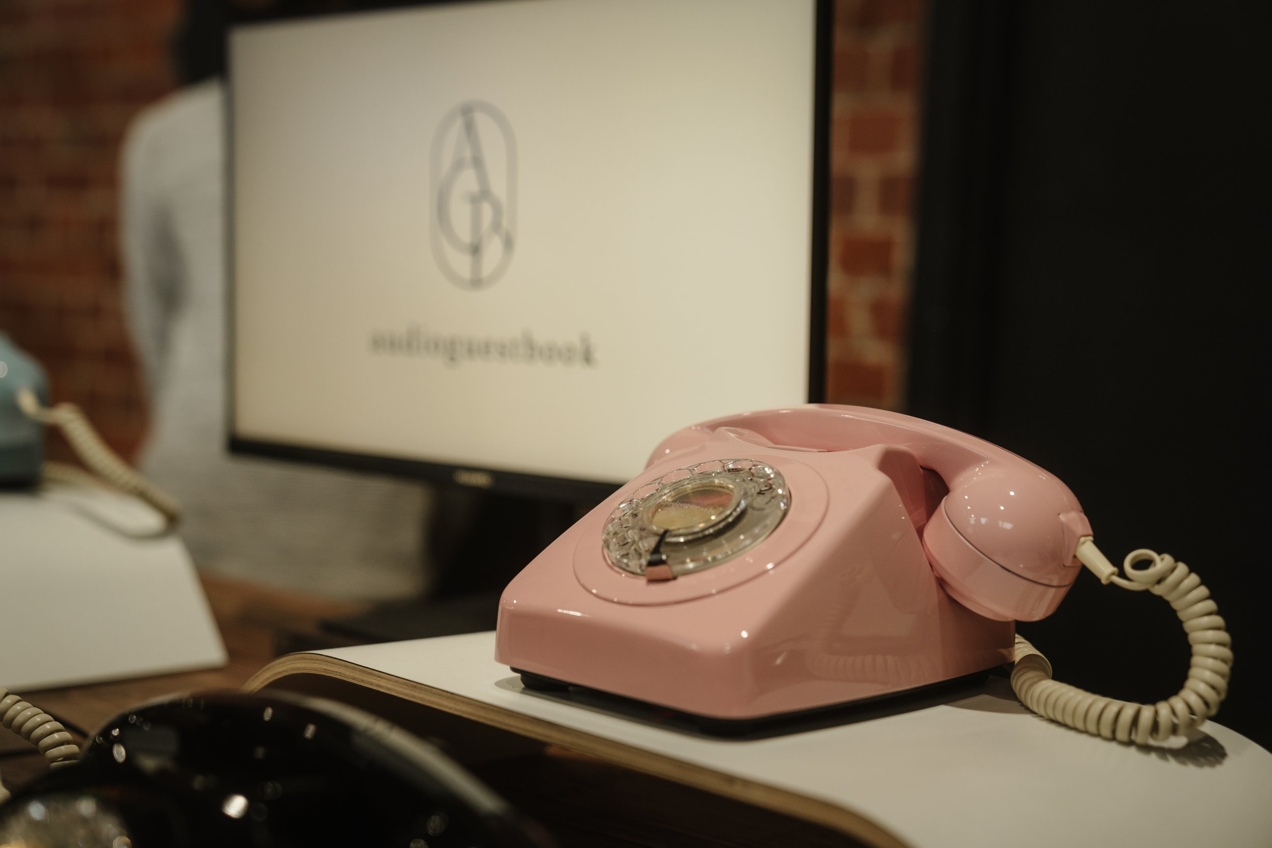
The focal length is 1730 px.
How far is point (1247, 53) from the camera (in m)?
1.057
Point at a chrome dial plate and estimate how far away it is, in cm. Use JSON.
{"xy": [696, 516], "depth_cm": 71.7}
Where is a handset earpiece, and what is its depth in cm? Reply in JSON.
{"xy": [1006, 539], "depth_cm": 69.0}
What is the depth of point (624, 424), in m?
0.956
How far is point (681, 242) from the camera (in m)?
0.923
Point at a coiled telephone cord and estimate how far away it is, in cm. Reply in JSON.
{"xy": [1126, 712], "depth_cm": 68.0}
